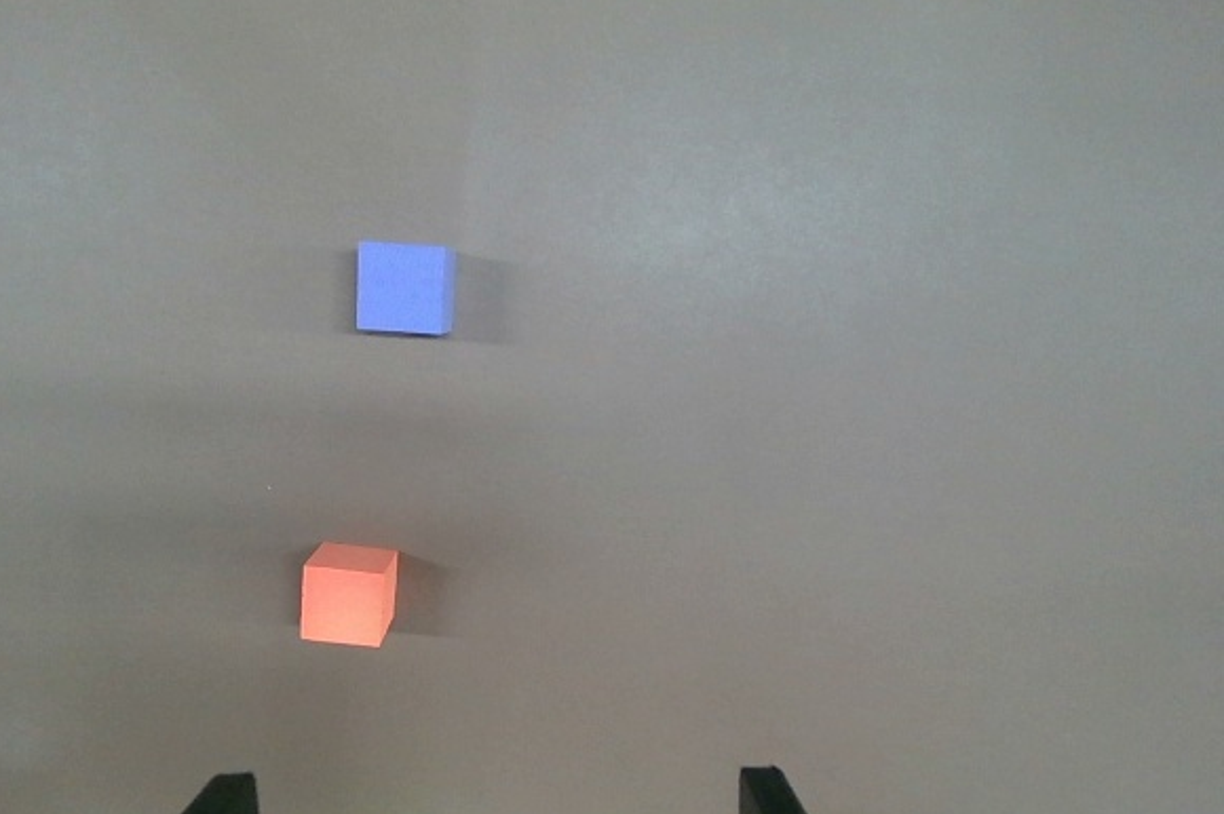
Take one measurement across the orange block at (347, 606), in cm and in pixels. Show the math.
Real size ≈ 7.9 cm
Opposite edges: (344, 643), (354, 544)
Size in pixels = √((354 - 344)² + (643 - 544)²) = 100 px
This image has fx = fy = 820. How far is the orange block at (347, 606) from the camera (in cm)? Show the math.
Depth = focal length × real size / size in pixels = 820 × 7.9 / 100 = 64.8 cm
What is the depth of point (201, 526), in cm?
67.2
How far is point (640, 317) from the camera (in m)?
0.62
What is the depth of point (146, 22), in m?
0.58
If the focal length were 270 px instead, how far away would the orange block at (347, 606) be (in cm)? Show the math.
Depth = focal length × real size / size in pixels = 270 × 7.9 / 100 = 21.3 cm
